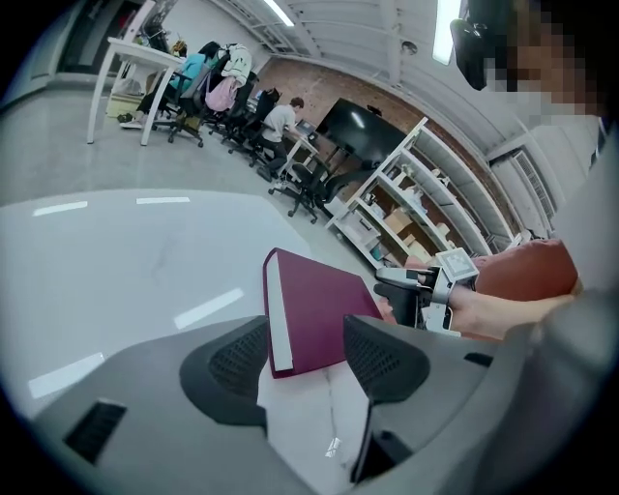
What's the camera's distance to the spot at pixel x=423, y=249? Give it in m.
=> 1.56
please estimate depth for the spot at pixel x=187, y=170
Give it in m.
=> 0.94
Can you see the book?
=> yep
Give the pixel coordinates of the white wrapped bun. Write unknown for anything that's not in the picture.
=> unknown
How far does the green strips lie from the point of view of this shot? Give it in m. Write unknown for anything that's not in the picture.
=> unknown
